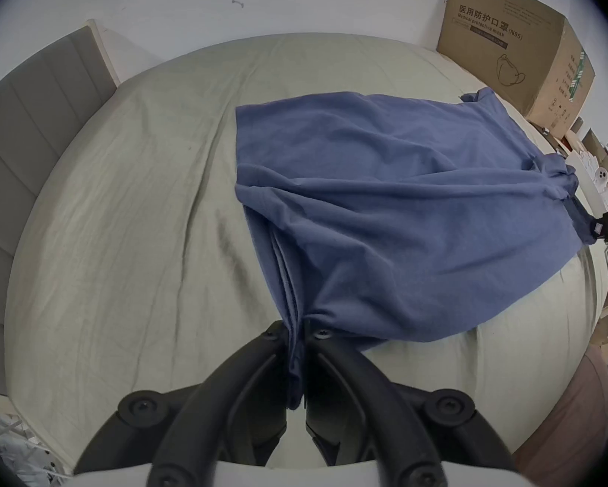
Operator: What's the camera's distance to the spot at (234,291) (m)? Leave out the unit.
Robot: 0.15
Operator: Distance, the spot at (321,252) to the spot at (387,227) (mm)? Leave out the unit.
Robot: 59
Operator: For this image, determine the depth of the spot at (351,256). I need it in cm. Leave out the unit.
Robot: 14
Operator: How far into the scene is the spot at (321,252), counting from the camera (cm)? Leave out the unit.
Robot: 14
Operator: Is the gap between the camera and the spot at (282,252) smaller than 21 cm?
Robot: yes
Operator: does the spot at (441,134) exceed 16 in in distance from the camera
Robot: no
